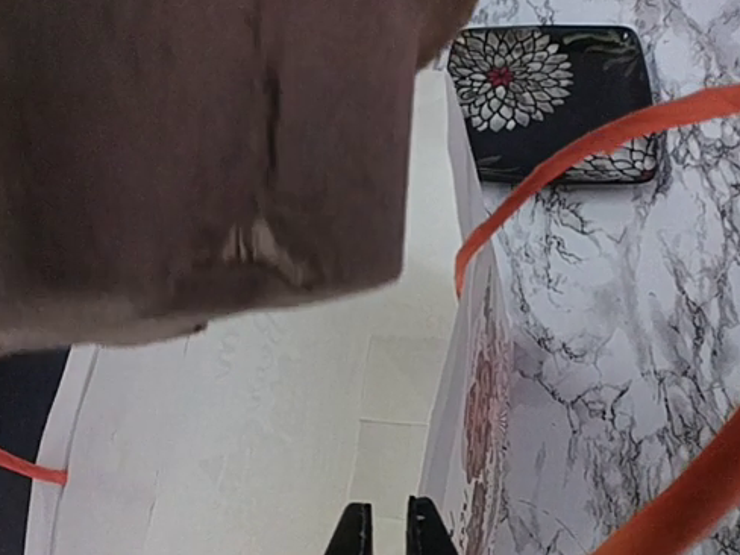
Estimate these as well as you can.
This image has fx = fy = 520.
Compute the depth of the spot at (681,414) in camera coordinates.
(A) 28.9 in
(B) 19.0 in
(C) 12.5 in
(C)
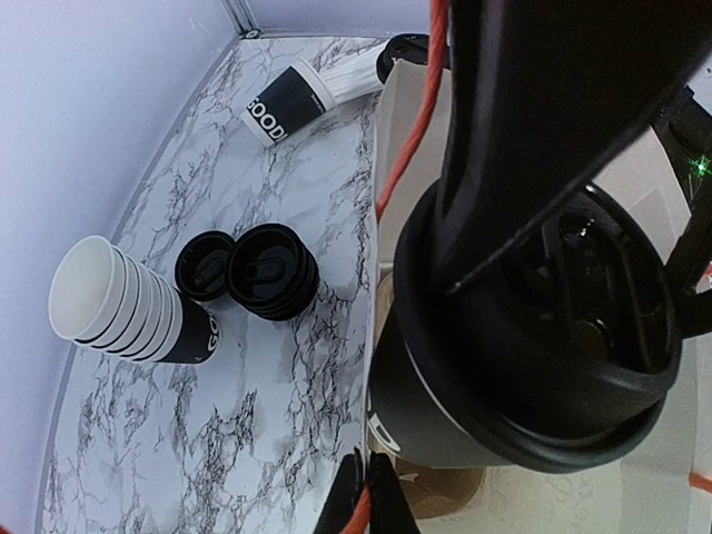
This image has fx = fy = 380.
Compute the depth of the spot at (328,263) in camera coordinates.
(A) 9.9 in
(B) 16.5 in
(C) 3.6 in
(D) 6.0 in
(B)
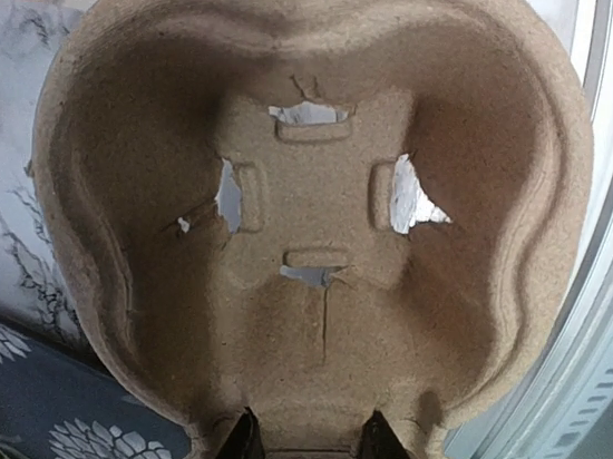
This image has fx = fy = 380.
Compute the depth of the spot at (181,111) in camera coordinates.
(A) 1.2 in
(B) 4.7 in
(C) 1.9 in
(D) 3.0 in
(D)
